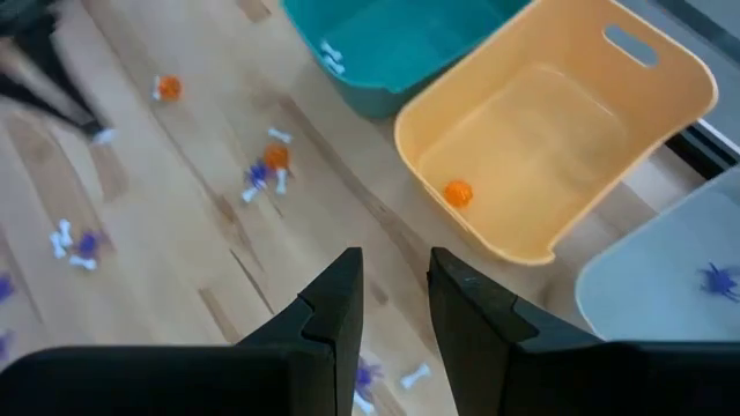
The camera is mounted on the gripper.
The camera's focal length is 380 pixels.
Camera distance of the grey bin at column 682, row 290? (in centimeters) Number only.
28.8
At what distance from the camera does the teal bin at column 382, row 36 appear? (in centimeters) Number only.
38.3
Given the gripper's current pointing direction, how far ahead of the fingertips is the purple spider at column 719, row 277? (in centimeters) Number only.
15.4
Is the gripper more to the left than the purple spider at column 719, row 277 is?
yep
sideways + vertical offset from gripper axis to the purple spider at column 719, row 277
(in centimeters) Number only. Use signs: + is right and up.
(+26.3, -9.8)
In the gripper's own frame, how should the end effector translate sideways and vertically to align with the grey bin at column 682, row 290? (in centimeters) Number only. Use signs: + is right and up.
(+23.5, -10.8)
